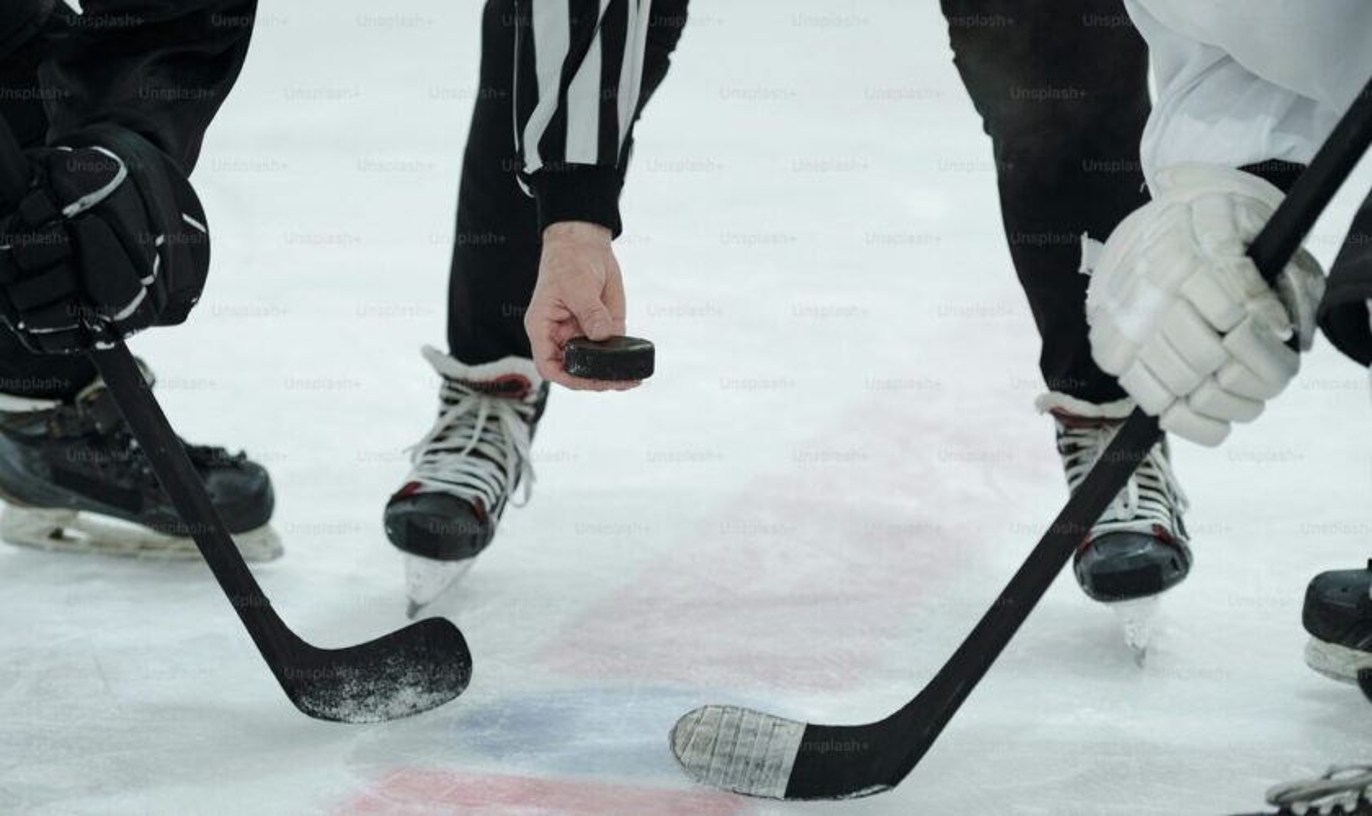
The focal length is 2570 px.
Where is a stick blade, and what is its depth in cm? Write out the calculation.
Location: (383, 676)
Edges: (288, 694), (471, 656)
Span in pixels = sqrt((471 - 288)^2 + (694 - 656)^2) = 187 px
True span: about 16.0 cm
Depth = focal length * true span / span in pixels = 2570 * 16.0 / 187 = 219.9 cm
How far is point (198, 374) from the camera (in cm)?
321.8
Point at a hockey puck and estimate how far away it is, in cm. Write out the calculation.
Location: (610, 359)
Edges: (562, 358), (655, 359)
Span in pixels = sqrt((655 - 562)^2 + (359 - 358)^2) = 93 px
True span: about 7.9 cm
Depth = focal length * true span / span in pixels = 2570 * 7.9 / 93 = 218.3 cm
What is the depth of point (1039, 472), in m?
2.944
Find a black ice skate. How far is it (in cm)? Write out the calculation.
Location: (464, 470)
Edges: (412, 614), (510, 359)
Span in pixels = sqrt((510 - 412)^2 + (614 - 359)^2) = 273 px
True span: about 27.7 cm
Depth = focal length * true span / span in pixels = 2570 * 27.7 / 273 = 260.8 cm
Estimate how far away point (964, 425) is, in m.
3.097
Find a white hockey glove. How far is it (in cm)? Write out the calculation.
Location: (1201, 302)
Edges: (1201, 165), (1201, 443)
Span in pixels = 443 - 165 = 278 px
True span: about 20.5 cm
Depth = focal length * true span / span in pixels = 2570 * 20.5 / 278 = 189.5 cm
